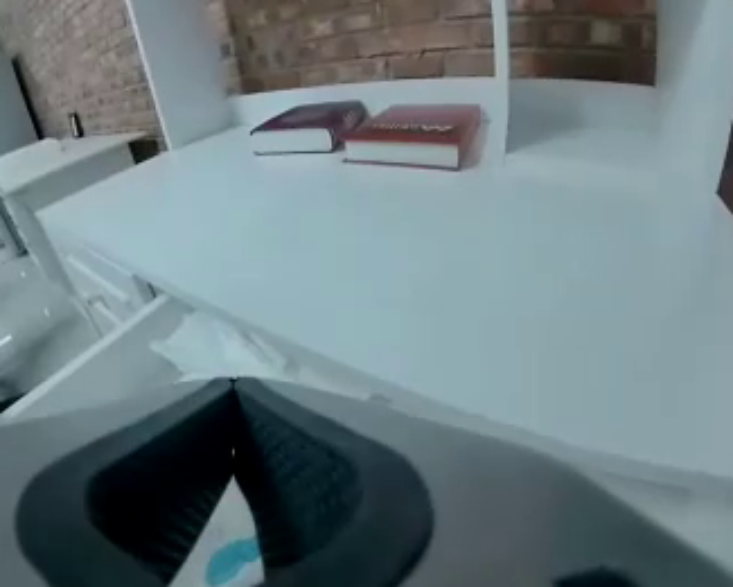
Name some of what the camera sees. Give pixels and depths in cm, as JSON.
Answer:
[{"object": "pale wad", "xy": [181, 353], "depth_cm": 32.7}]

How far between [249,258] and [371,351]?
0.503 ft

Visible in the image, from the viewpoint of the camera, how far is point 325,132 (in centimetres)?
51.3

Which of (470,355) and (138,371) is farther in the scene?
(138,371)

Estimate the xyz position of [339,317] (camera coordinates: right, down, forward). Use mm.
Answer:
(-19, 17, 252)

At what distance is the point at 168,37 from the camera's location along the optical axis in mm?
545

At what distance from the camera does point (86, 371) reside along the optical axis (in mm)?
267

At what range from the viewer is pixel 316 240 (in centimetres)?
32.9

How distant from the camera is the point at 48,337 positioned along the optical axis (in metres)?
1.13

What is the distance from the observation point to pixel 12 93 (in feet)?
3.82

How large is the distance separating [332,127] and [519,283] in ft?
1.29

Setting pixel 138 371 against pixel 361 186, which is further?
pixel 361 186

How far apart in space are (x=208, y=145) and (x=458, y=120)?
53.7cm

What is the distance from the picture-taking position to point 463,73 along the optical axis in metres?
0.64

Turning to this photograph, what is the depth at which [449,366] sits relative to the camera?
0.22m

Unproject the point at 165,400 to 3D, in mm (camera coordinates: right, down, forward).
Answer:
(-55, 34, 88)

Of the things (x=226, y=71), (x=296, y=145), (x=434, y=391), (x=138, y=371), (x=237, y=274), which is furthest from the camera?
(x=226, y=71)

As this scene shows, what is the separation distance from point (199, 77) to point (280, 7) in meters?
0.28
